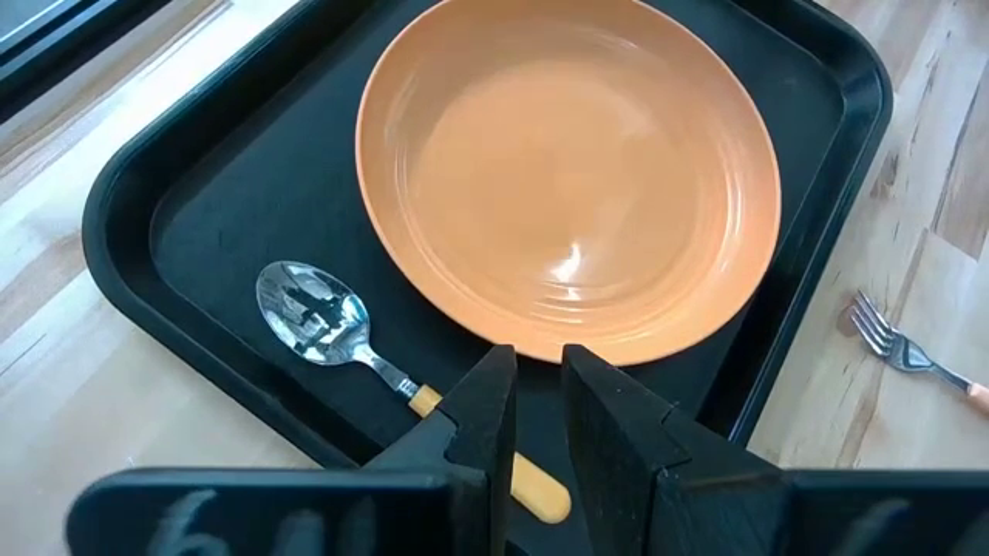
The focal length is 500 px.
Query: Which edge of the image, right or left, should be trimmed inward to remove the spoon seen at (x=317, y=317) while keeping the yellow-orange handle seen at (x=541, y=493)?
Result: left
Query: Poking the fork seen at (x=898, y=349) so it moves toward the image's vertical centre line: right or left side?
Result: right
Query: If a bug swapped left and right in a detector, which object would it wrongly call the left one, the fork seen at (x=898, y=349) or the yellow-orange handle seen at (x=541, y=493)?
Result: the fork
